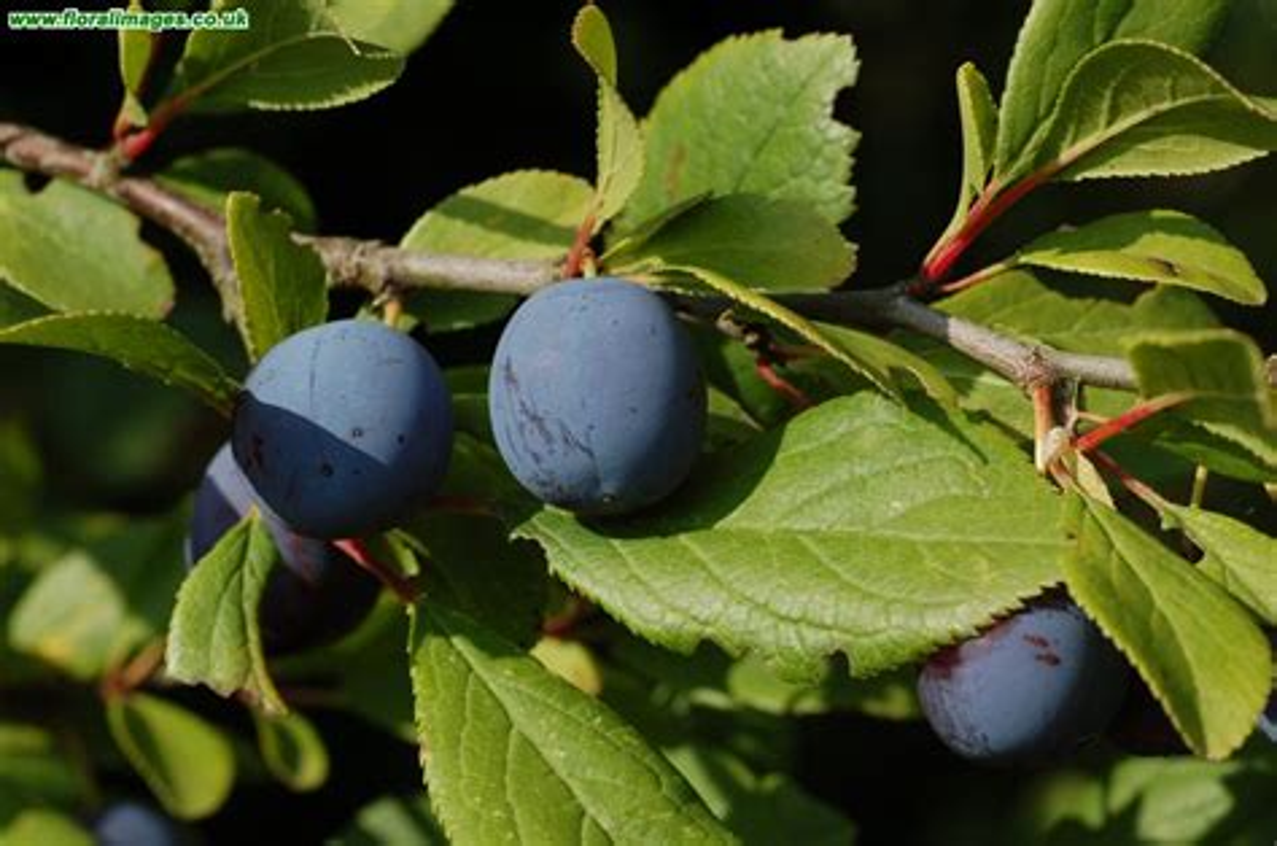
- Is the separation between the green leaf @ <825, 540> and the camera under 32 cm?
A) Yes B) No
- A
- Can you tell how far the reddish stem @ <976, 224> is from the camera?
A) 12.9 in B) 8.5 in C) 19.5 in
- B
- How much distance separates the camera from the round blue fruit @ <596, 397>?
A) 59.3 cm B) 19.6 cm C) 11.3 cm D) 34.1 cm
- B
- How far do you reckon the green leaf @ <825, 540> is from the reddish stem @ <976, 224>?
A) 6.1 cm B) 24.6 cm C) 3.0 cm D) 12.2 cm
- C
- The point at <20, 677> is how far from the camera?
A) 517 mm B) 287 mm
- B
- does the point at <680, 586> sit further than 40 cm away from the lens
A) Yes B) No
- B
